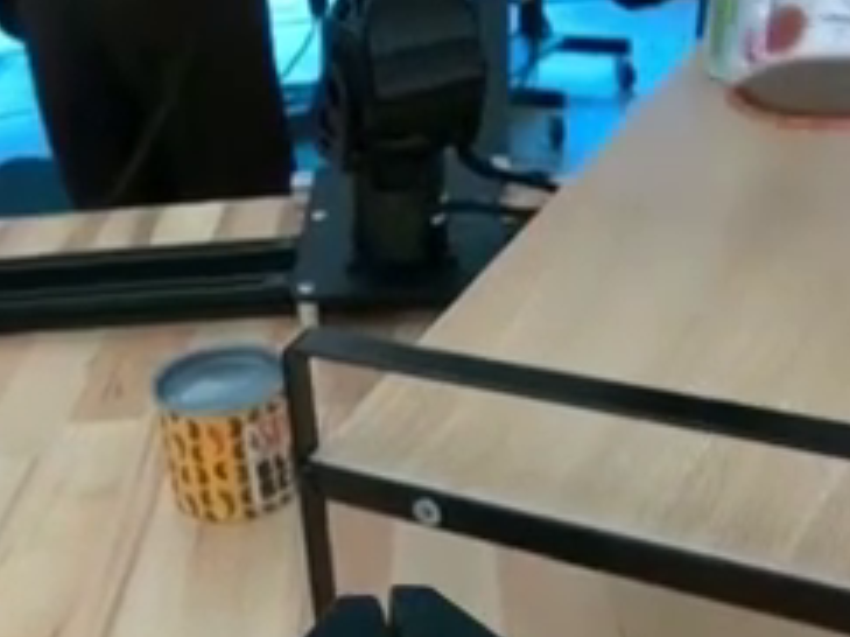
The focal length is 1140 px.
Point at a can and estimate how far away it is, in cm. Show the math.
Location: (218, 390)
Endpoints: (215, 347), (236, 521)
Size in the image = sqrt((236 - 215)**2 + (521 - 347)**2) = 175 px
Real size ~ 8.1 cm
Depth = focal length * real size / size in the image = 1140 * 8.1 / 175 = 52.8 cm
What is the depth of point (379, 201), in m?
0.635
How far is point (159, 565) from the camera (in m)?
0.492
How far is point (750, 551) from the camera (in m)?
0.241
